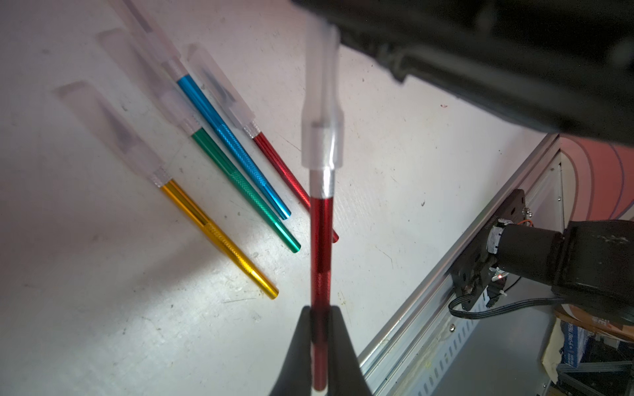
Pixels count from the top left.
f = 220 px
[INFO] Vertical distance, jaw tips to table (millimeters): 65
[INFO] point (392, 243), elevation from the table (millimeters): 0
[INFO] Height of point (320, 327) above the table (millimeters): 71
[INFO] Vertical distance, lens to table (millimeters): 142
